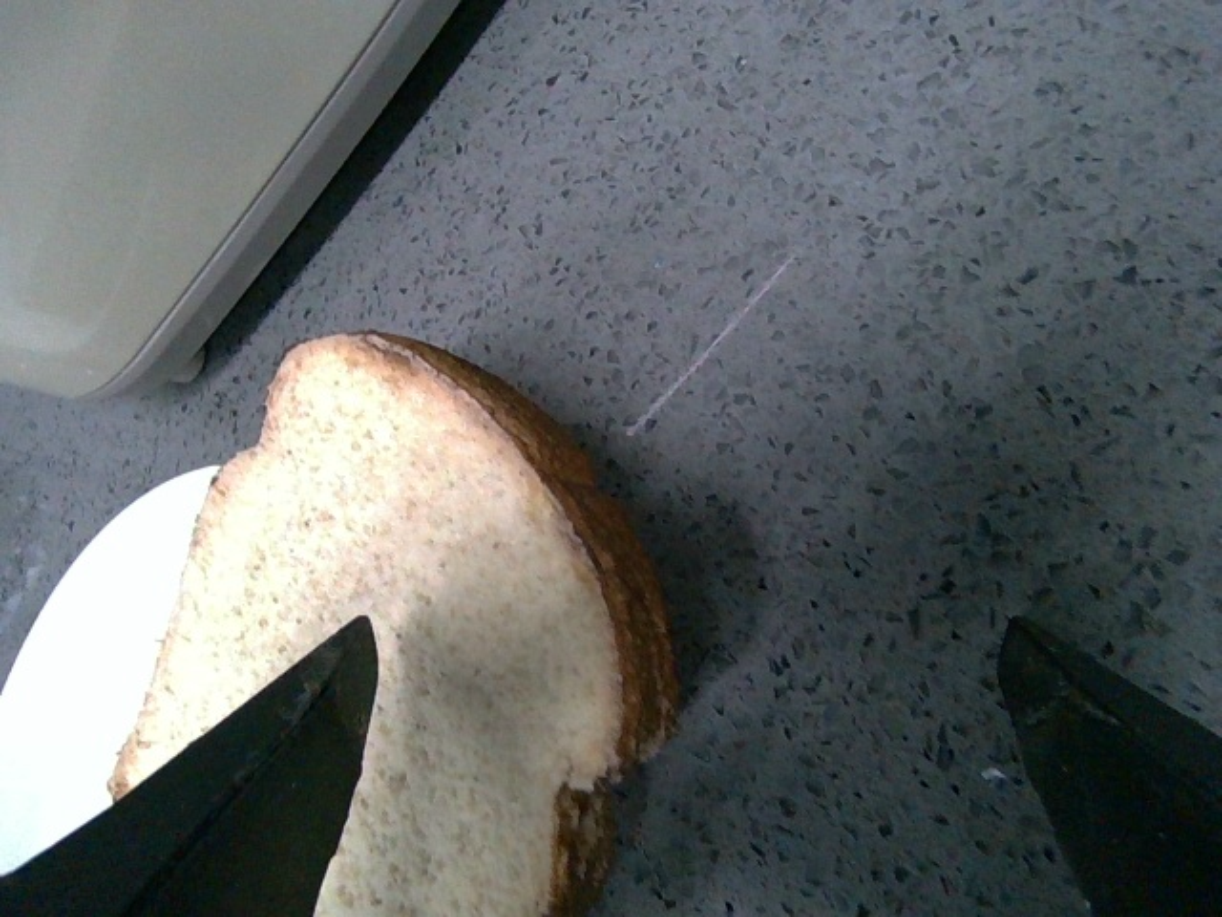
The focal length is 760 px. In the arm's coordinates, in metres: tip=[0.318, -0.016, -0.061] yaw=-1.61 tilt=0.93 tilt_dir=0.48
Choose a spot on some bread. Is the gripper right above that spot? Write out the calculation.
Bread: at (422, 575)
Going straight down, the gripper lands at: (671, 638)
Gap right in the picture: about -0.034 m
Gap up in the picture: about 0.008 m
Picture right, in the arm's axes = (cos(yaw), sin(yaw)) = (cos(-1.61), sin(-1.61)) = (-0.039, -0.999)
Picture up, in the arm's axes = (-sin(yaw), cos(yaw)) = (0.999, -0.039)
Move = gap right * picture right + gap up * picture up = -0.034 * (-0.039, -0.999) + 0.008 * (0.999, -0.039) = (0.009, 0.034) m
Target = tip + move = (0.318, -0.016) + (0.009, 0.034) = (0.327, 0.018) m
Length of the move = sqrt(0.009^2 + 0.034^2) = 0.035 m
Lined up (within 0.02 m)? 0.035 >= 0.02, so no
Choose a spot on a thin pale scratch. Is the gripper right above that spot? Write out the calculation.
Thin pale scratch: at (707, 352)
Going straight down, the gripper lands at: (671, 638)
Gap right in the picture: about -0.006 m (measured parallel to the ground, though from here the point appears right of the landing spot)
Gap up in the picture: about 0.050 m
Picture right, in the arm's axes = (cos(yaw), sin(yaw)) = (cos(-1.61), sin(-1.61)) = (-0.039, -0.999)
Picture up, in the arm's axes = (-sin(yaw), cos(yaw)) = (0.999, -0.039)
Move = gap right * picture right + gap up * picture up = -0.006 * (-0.039, -0.999) + 0.050 * (0.999, -0.039) = (0.050, 0.004) m
Target = tip + move = (0.318, -0.016) + (0.050, 0.004) = (0.368, -0.012) m
Length of the move = sqrt(0.050^2 + 0.004^2) = 0.050 m
Lined up (within 0.02 m)? 0.050 >= 0.02, so no
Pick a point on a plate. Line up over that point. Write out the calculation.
Plate: at (86, 652)
Going straight down, the gripper lands at: (671, 638)
Gap right in the picture: about -0.183 m
Gap up in the picture: about -0.004 m
Picture right, in the arm's axes = (cos(yaw), sin(yaw)) = (cos(-1.61), sin(-1.61)) = (-0.039, -0.999)
Picture up, in the arm's axes = (-sin(yaw), cos(yaw)) = (0.999, -0.039)
Move = gap right * picture right + gap up * picture up = -0.183 * (-0.039, -0.999) + (-0.004) * (0.999, -0.039) = (0.003, 0.183) m
Target = tip + move = (0.318, -0.016) + (0.003, 0.183) = (0.321, 0.167) m
Length of the move = sqrt(0.003^2 + 0.183^2) = 0.183 m
Lined up before the move (within 0.02 m)? 0.183 >= 0.02, so no
